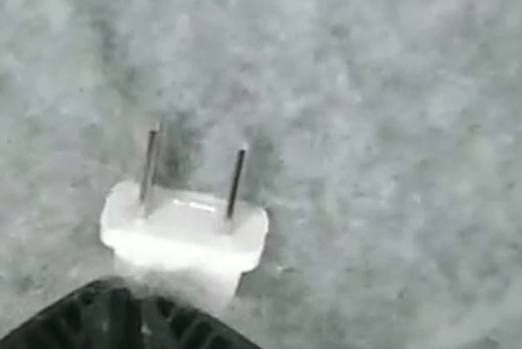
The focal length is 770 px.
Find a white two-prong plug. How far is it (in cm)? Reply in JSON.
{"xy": [189, 244], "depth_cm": 11.8}
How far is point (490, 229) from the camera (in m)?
0.12
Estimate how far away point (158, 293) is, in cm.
12.3
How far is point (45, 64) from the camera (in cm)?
11.3
